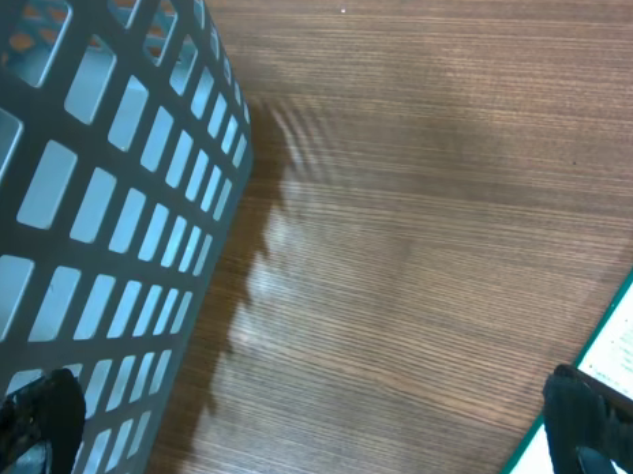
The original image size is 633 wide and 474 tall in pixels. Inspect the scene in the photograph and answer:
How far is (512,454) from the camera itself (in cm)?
25.9

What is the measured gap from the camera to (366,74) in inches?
13.45

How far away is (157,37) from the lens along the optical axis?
17.7 centimetres

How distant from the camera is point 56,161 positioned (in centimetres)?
14.4

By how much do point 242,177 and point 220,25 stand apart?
160 millimetres

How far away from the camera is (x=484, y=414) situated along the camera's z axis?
26.7cm

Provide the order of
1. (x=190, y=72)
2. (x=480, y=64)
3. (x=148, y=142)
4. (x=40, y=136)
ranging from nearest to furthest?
(x=40, y=136) < (x=148, y=142) < (x=190, y=72) < (x=480, y=64)

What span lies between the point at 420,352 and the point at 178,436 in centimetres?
17.6

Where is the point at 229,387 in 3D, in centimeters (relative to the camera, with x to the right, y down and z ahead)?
(-6.0, 10.4, 30.5)

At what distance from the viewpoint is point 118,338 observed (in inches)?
7.86

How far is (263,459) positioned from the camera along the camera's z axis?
289 millimetres

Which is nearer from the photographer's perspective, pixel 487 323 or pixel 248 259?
pixel 487 323

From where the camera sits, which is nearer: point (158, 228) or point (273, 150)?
point (158, 228)

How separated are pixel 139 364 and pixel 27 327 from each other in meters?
0.094

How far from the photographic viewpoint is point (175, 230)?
0.228 metres

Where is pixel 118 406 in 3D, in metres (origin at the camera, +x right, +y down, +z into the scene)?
(-0.100, 0.085, 0.221)

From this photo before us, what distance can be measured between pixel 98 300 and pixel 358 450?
0.187 meters

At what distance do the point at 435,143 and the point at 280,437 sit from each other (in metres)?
0.228

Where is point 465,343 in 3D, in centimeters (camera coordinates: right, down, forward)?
(9.4, 6.8, 27.9)

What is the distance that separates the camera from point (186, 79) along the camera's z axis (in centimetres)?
20.5

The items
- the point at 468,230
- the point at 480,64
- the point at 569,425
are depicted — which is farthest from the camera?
the point at 480,64

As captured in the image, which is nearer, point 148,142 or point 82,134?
point 82,134

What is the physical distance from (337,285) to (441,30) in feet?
0.690
